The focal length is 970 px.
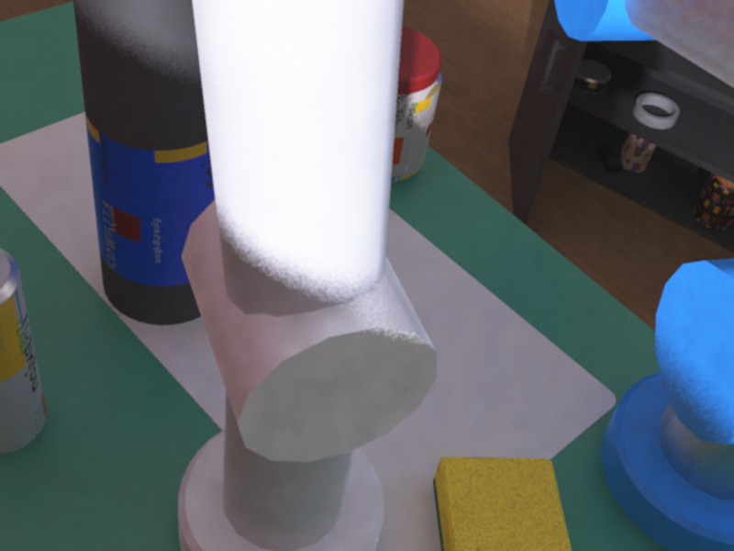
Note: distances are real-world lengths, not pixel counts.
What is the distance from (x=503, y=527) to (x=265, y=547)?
0.457 ft

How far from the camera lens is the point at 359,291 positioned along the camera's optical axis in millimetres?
386

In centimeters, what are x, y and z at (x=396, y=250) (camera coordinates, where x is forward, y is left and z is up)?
(74.7, -2.3, 2.0)

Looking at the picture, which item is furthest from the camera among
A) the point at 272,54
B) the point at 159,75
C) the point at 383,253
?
the point at 159,75

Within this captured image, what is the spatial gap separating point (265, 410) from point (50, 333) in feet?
1.020

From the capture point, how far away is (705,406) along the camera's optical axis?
0.526m

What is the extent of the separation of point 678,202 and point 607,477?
1.646 meters

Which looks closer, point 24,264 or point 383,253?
point 383,253

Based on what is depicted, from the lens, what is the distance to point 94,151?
22.81 inches

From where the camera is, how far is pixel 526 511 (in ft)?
1.870

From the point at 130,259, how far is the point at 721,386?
0.365 m

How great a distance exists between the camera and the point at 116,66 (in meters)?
0.517

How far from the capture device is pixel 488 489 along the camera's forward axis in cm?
57.7

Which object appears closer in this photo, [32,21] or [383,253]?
[383,253]

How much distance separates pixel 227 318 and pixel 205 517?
7.01 inches

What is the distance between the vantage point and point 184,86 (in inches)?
20.85

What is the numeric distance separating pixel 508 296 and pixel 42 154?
385mm

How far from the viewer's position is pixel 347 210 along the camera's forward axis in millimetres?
346

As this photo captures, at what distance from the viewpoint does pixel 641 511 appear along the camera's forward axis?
23.28 inches

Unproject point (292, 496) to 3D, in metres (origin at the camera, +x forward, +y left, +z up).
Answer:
(0.483, 0.037, -0.110)

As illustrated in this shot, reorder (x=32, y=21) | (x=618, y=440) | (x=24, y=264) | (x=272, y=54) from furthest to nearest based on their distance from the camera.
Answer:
(x=32, y=21) > (x=24, y=264) > (x=618, y=440) > (x=272, y=54)

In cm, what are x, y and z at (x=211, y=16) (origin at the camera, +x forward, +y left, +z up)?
(29.2, 4.7, 7.8)

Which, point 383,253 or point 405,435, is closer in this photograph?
point 383,253
